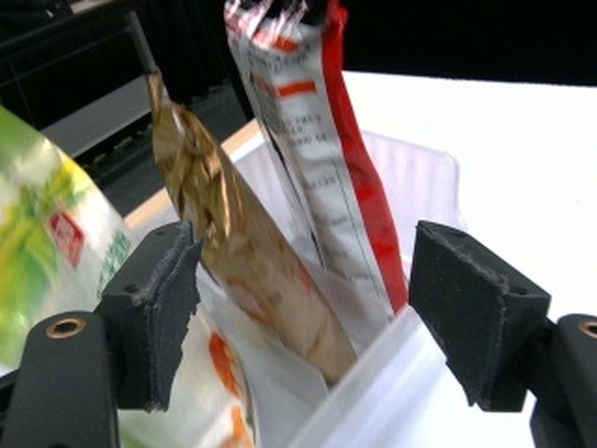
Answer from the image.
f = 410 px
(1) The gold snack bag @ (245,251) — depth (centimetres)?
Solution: 15.9 centimetres, roughly.
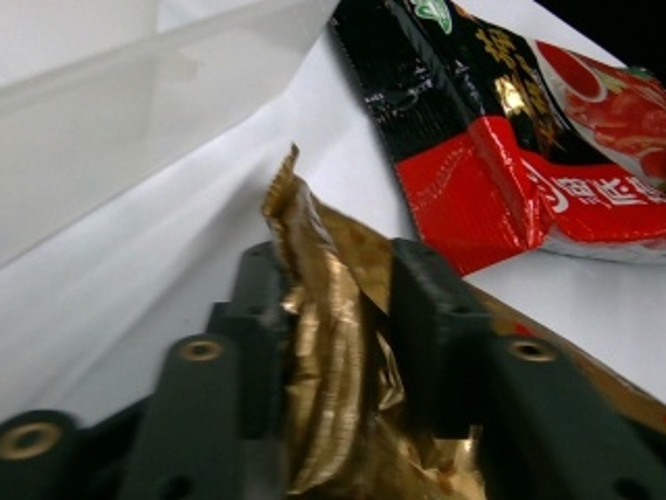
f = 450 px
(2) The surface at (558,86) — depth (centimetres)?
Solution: 24.7 centimetres, roughly.
